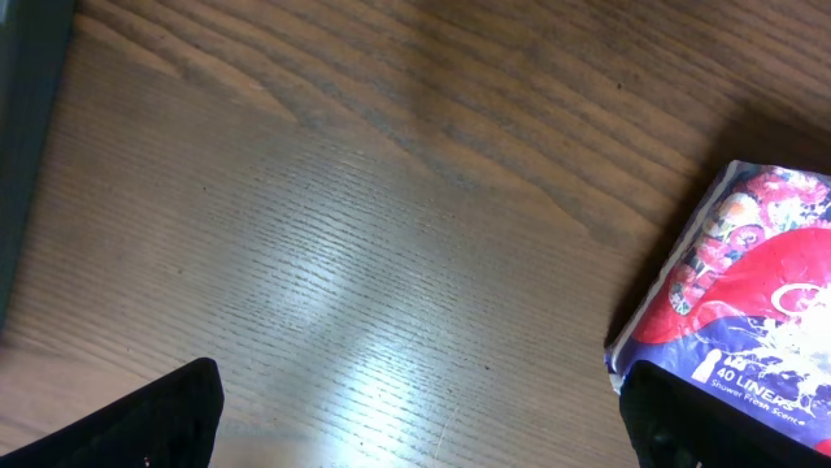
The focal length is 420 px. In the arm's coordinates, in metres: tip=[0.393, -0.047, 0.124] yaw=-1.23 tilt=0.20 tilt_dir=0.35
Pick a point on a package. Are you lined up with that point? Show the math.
Package: at (729, 325)
Spot straight below the gripper: (416, 236)
Gap right in the image ≈ 0.130 m
Gap up in the image ≈ -0.023 m
Image right, in the arm's axes = (cos(yaw), sin(yaw)) = (cos(-1.23), sin(-1.23)) = (0.334, -0.942)
Image up, in the arm's axes = (-sin(yaw), cos(yaw)) = (0.942, 0.334)
Move = gap right · image right + gap up · image up = 0.130 · (0.334, -0.942) + (-0.023) · (0.942, 0.334) = (0.022, -0.130) m
New position = tip + move = (0.393, -0.047) + (0.022, -0.130) = (0.415, -0.177) m
Distance to move = √(0.022² + (-0.130)²) = 0.132 m
Lined up (within 0.02 m)? 0.132 ≥ 0.02, so no
